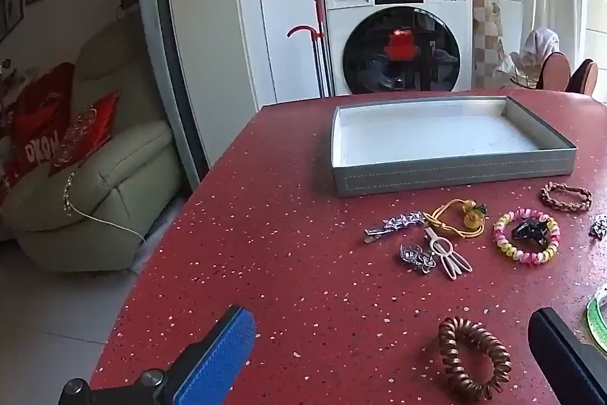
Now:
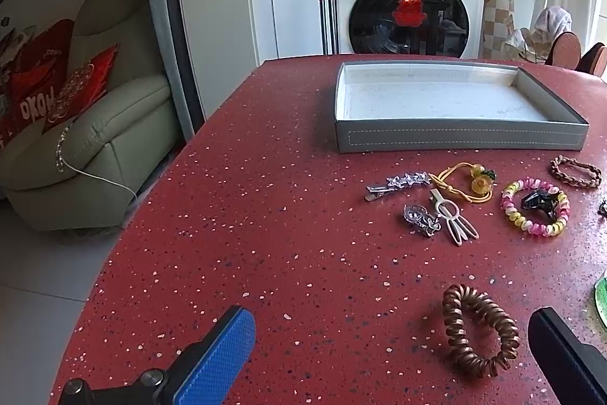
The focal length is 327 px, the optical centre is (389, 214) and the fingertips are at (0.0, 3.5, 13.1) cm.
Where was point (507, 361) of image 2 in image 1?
[500, 385]
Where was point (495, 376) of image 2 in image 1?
[490, 398]
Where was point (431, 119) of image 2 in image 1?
[423, 159]
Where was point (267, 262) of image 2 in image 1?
[275, 305]
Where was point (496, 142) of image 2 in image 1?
[486, 176]
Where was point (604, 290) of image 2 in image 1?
[595, 311]
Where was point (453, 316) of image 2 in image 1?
[448, 346]
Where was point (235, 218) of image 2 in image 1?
[243, 264]
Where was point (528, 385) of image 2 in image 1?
out of view
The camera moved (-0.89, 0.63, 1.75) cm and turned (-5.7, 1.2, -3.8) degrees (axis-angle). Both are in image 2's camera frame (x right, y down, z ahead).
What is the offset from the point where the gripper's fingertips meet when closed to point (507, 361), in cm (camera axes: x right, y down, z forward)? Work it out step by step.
Same point in image 1: (500, 385)
Lens distortion: noticeable, but triangulation still works here
With the camera's turn undone = (500, 385) rotated by (5.7, -1.2, 3.8) degrees = (478, 351)
Parallax in x = 478 − 507 = -29 px
Pixels from centre = 478 − 389 = 89 px
Depth = (focal length × move right − pixels from centre × move ahead) / parallax = (327 × (-0.89) − 89 × 1.75) / (-29) = (-291.03 − 155.75) / (-29) = -446.78 / (-29) = 15.4 cm
Right of the camera ≈ 6.3 cm
Down from the camera ≈ 7.9 cm
Offset = (right, down, depth) − fingertips = (6.3, 7.9, 15.4) − (0.0, 3.5, 13.1) = (6.3, 4.4, 2.3) cm
Would the fingertips close on that exact spot? no
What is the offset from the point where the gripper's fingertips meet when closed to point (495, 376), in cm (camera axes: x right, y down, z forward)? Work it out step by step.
Same point in image 1: (490, 398)
Lens distortion: noticeable, but triangulation still works here
With the camera's turn undone = (490, 398) rotated by (5.7, -1.2, 3.8) degrees = (467, 362)
Parallax in x = 467 − 495 = -28 px
Pixels from centre = 467 − 389 = 78 px
Depth = (focal length × move right − pixels from centre × move ahead) / parallax = (327 × (-0.89) − 78 × 1.75) / (-28) = (-291.03 − 136.5) / (-28) = -427.53 / (-28) = 15.3 cm
Right of the camera ≈ 5.6 cm
Down from the camera ≈ 8.7 cm
Offset = (right, down, depth) − fingertips = (5.6, 8.7, 15.3) − (0.0, 3.5, 13.1) = (5.6, 5.2, 2.2) cm
Would the fingertips close on that exact spot? no
